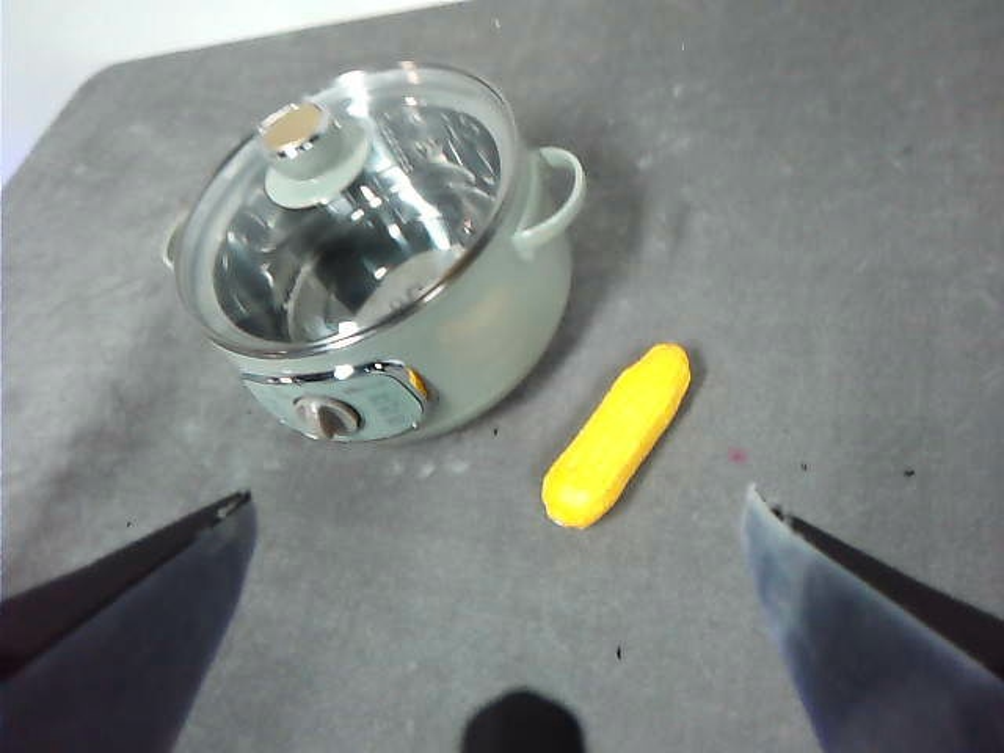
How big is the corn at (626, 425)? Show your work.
Real size ≈ 13.4 cm
Edges: (555, 522), (683, 349)
Size in pixels = √((683 - 555)² + (522 - 349)²) = 215 px
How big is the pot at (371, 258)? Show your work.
Real size ≈ 24.0 cm
Edges: (262, 402), (509, 108)
Size in pixels = √((509 - 262)² + (402 - 108)²) = 384 px
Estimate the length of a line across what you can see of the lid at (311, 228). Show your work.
Real size ≈ 24.0 cm
Edges: (184, 301), (511, 115)
Size in pixels = √((511 - 184)² + (301 - 115)²) = 376 px
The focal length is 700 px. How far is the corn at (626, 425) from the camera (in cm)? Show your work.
Depth = focal length · real size / size in pixels = 700 · 13.4 / 215 = 43.6 cm
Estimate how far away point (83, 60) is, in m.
0.987
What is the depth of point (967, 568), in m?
0.354
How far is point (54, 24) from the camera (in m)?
0.945
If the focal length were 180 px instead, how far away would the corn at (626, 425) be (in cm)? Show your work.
Depth = focal length · real size / size in pixels = 180 · 13.4 / 215 = 11.2 cm
